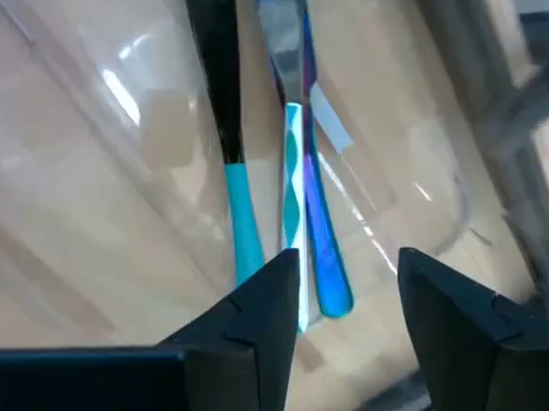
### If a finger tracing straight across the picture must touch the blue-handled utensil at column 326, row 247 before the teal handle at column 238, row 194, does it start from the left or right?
right

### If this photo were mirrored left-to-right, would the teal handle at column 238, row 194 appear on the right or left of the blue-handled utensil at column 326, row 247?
right

